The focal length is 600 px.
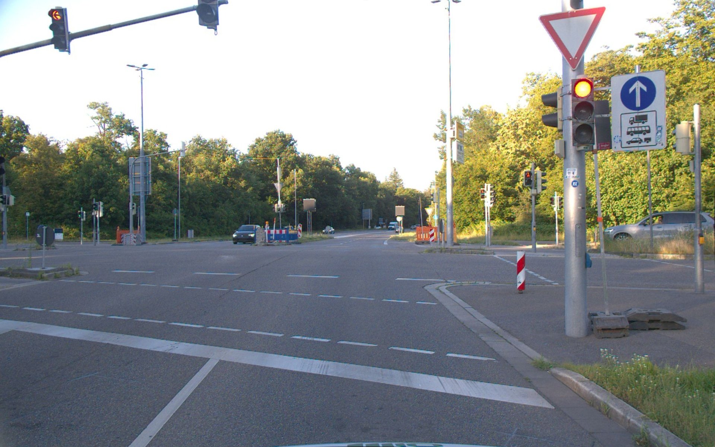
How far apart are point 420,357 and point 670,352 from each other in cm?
278

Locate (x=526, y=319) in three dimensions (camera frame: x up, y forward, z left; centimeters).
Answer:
(-142, 895, -242)

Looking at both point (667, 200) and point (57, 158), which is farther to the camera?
point (57, 158)

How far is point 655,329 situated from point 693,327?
22.8 inches

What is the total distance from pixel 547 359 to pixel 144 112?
50688 millimetres

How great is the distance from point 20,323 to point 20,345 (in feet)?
5.50

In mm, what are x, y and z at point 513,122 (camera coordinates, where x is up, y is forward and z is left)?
(10370, 67370, -16852)

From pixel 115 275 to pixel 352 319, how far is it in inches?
412

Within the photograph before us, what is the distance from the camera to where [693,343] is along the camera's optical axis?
710cm

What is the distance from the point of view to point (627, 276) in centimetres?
1485

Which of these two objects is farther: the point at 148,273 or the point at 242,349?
the point at 148,273

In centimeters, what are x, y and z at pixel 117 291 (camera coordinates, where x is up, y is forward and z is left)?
(-149, 1305, 533)

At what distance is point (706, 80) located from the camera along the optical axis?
50933 millimetres

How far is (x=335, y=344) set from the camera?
24.3 ft

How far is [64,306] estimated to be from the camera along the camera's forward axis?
1085cm

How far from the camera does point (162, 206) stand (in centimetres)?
7994

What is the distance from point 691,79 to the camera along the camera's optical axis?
176 ft

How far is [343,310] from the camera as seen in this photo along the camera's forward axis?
395 inches

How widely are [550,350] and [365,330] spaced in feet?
8.19

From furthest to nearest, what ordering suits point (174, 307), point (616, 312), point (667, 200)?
1. point (667, 200)
2. point (174, 307)
3. point (616, 312)

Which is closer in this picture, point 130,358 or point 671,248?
point 130,358

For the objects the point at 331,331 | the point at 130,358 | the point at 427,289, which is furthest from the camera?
the point at 427,289

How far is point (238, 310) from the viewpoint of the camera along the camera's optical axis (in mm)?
10140
